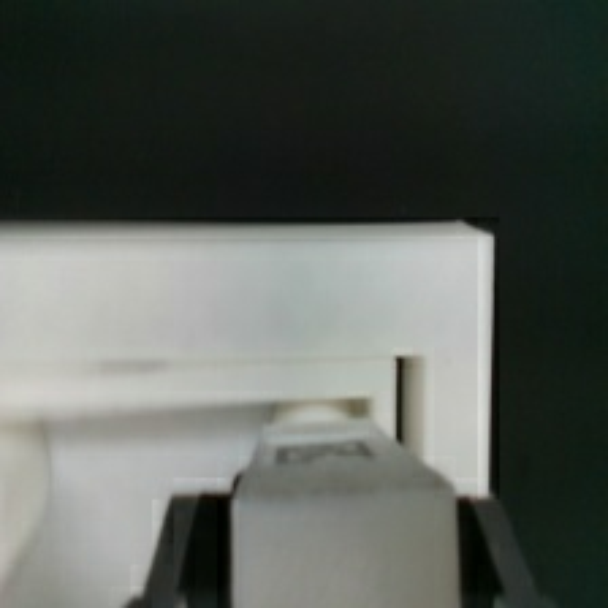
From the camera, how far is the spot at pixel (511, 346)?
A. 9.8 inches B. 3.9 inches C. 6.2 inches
C
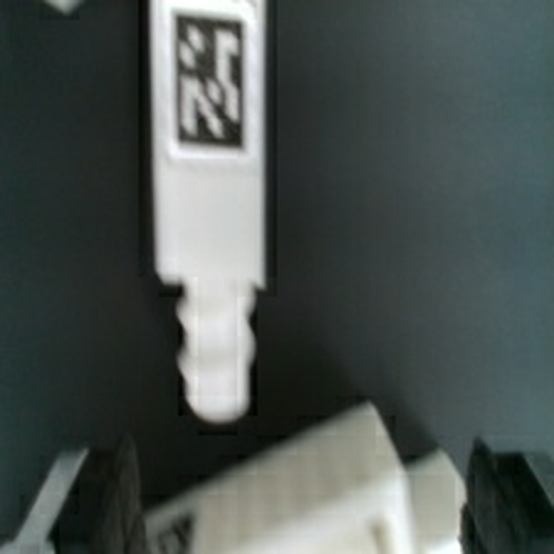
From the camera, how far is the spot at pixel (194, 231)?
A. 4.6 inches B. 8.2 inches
A
